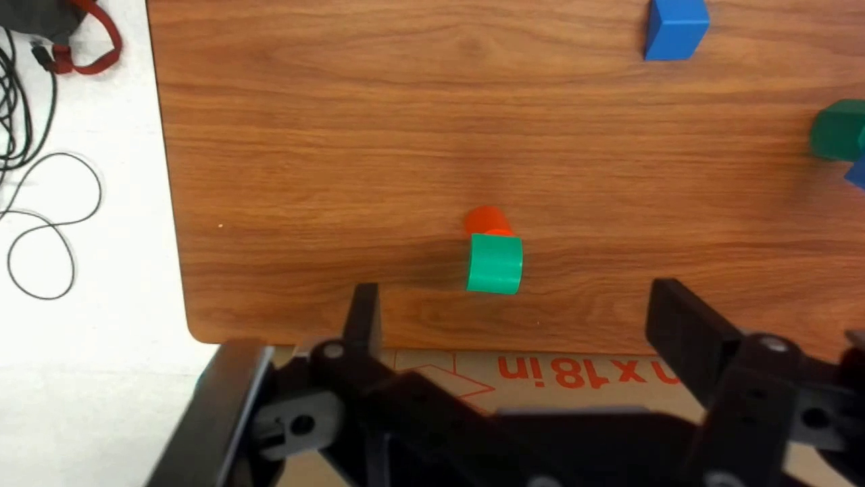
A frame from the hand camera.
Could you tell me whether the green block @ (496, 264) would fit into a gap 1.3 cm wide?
No
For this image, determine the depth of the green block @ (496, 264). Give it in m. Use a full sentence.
The depth of the green block @ (496, 264) is 0.275 m.
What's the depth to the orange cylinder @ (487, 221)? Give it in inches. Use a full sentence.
The range from the camera to the orange cylinder @ (487, 221) is 12.8 in.
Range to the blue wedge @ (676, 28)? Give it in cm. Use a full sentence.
Along the camera's viewing axis, the blue wedge @ (676, 28) is 30.0 cm out.
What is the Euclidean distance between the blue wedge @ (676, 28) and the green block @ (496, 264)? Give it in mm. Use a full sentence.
The straight-line distance between the blue wedge @ (676, 28) and the green block @ (496, 264) is 182 mm.
